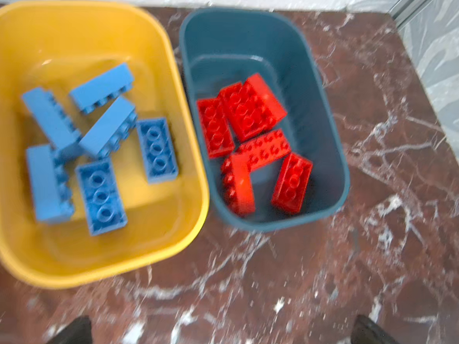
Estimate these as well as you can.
### how long is the red lego at (293, 178) actually, not in the image
In mm, please.
Approx. 70 millimetres.

